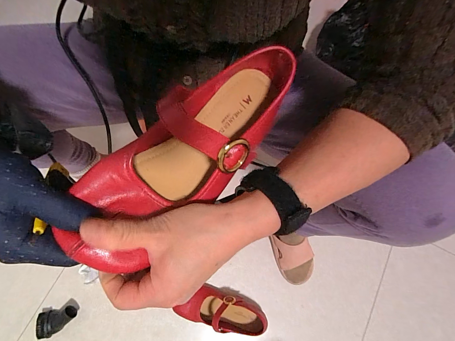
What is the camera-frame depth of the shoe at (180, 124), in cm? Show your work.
Edge pixels: (287, 48), (76, 261)
True size across the view ~ 25.9 cm
Size in pixels = sqrt((287 - 76)**2 + (261 - 48)**2) = 300 px
Focal length ~ 250 px
Distance from the camera = focal length * true size / size in pixels = 250 * 25.9 / 300 = 21.6 cm
